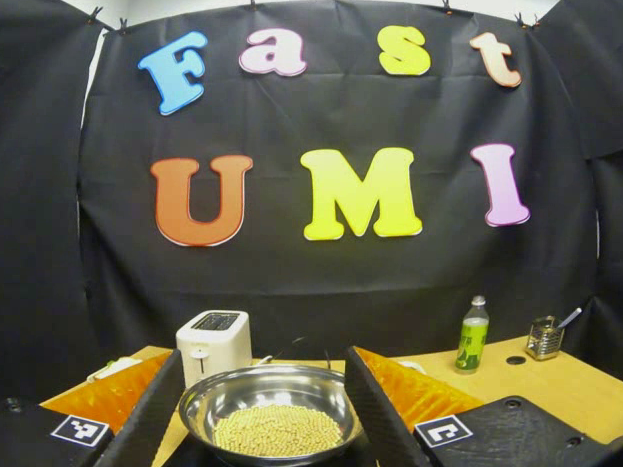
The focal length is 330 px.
* **depth reading for pixel (x=280, y=280) (centimetres):** 88.8
* **real distance the shiny round steel pot at (x=270, y=415) to pixel (x=280, y=280) (centimetres):** 51.3
* **measured depth of pixel (x=29, y=299) (centimetres):** 60.1
* **further back: pixel (x=388, y=198) or the shiny round steel pot at (x=270, y=415):** pixel (x=388, y=198)
* **real distance pixel (x=289, y=116) to pixel (x=29, y=299) (centimetres):** 99.7
* **pixel (x=306, y=326)–pixel (x=291, y=87) distance (centimetres):** 83.7
* **measured depth of pixel (x=306, y=326) (centimetres):** 87.6
* **distance from camera to pixel (x=542, y=181) (centimetres):** 85.5
